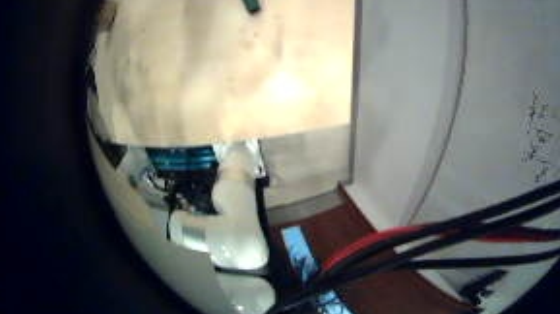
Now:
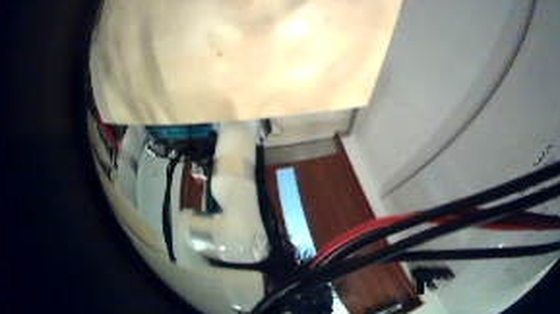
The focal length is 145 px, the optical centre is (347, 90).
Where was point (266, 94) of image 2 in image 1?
[263, 113]
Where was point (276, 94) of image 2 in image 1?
[271, 113]
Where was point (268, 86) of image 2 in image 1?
[265, 106]
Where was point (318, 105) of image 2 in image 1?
[306, 124]
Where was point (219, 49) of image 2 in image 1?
[230, 75]
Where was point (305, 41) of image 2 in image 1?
[290, 69]
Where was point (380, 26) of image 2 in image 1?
[342, 53]
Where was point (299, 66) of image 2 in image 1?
[288, 88]
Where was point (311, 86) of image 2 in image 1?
[298, 105]
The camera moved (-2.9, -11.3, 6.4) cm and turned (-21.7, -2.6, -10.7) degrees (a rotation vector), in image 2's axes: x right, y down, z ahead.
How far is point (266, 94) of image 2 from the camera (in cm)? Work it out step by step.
In image 1: (263, 113)
Lens distortion: too large to triangulate
Estimated depth ≈ 26.3 cm
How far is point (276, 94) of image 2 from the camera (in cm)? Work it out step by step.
In image 1: (271, 113)
Lens distortion: too large to triangulate
Estimated depth ≈ 27.2 cm
